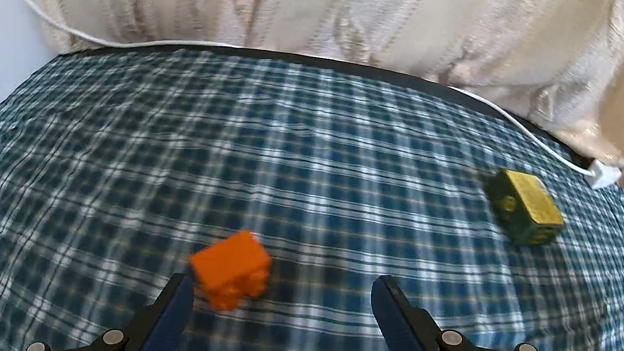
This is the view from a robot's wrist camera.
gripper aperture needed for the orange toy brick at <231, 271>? Probably around 3.3 cm.
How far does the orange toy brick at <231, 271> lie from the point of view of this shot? About 12.5 cm from the camera.
